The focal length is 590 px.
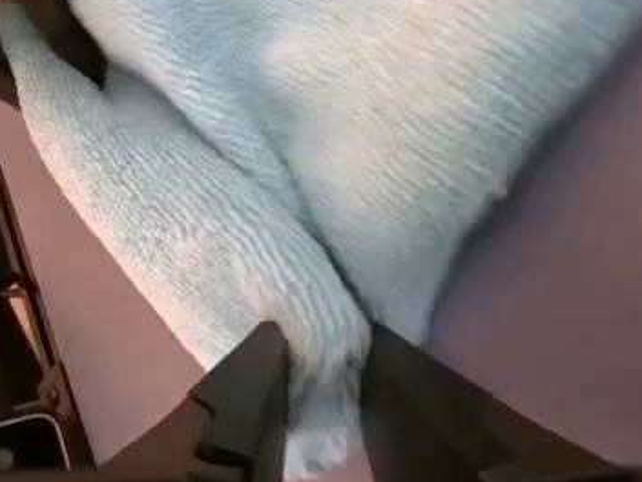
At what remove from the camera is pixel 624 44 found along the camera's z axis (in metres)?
0.088

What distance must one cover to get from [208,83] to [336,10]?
0.121 ft

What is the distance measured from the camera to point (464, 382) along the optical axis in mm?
80

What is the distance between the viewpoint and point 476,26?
9.6 cm

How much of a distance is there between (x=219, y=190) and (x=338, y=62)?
0.119ft

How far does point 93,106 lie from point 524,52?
113 mm

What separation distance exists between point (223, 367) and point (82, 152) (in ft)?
0.303

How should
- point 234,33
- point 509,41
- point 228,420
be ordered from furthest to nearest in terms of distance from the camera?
point 234,33 → point 509,41 → point 228,420

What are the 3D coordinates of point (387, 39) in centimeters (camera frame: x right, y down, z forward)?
(1.2, -3.6, 10.7)

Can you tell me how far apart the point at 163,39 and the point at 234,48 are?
0.94 inches

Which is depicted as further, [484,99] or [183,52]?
[183,52]

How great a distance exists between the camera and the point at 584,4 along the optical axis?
0.286 ft

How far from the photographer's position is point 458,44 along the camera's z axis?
98 mm

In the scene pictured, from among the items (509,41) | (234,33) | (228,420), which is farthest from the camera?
(234,33)

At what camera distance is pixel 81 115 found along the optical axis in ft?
0.510

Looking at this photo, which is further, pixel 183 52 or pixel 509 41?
pixel 183 52

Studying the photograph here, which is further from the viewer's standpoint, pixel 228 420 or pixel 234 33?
pixel 234 33

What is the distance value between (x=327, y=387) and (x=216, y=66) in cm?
7.7

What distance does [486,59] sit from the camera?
3.74 inches

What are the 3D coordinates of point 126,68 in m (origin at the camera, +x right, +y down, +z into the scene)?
(-0.053, -0.047, 0.158)

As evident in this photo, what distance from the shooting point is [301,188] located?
0.400 ft

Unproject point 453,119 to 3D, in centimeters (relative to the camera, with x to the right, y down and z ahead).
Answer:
(2.1, -2.0, 9.9)

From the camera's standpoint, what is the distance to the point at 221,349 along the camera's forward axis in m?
0.118
